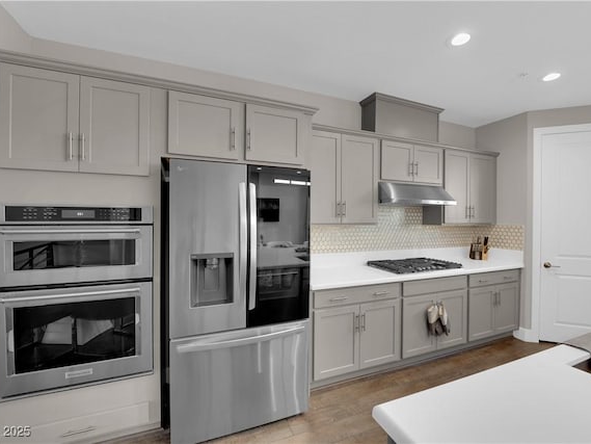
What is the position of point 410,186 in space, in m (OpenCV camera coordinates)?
(1.22, -0.37, 3.07)

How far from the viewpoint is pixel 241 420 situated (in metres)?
1.97

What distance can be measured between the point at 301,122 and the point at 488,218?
2882 millimetres

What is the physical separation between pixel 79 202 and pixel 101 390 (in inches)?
44.5

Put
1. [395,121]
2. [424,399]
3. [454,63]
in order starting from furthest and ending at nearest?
[395,121] > [454,63] > [424,399]

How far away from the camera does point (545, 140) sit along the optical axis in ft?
10.9

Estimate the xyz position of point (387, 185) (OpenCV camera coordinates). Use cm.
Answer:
(94, -37, 296)

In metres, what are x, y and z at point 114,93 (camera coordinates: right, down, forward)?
(-1.09, -0.78, 1.81)

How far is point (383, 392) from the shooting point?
246 centimetres

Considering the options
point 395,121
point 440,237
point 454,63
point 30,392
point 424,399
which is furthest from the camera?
point 440,237

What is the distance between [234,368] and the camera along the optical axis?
1.95m

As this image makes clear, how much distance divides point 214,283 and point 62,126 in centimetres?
126

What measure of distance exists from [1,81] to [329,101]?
2456mm

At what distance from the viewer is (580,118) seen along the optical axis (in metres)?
3.15

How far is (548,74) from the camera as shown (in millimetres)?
2523

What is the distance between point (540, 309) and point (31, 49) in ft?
17.6

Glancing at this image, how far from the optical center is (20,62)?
5.35ft

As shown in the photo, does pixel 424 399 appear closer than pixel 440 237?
Yes

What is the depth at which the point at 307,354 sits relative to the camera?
2.19 m

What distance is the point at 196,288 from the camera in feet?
6.23

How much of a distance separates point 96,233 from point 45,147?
1.79 ft

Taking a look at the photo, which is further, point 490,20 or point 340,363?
point 340,363

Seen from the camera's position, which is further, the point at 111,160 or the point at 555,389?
the point at 111,160
